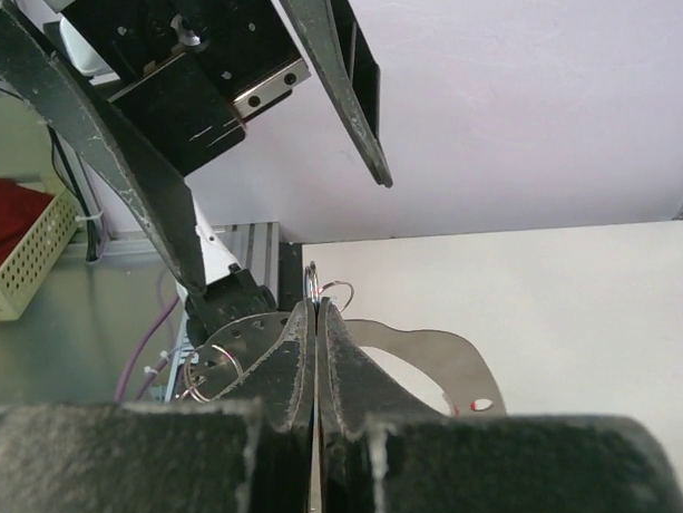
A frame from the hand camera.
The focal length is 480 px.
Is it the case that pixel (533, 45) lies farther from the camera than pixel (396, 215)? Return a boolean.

False

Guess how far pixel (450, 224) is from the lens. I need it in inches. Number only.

33.6

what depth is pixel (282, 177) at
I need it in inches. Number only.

30.2

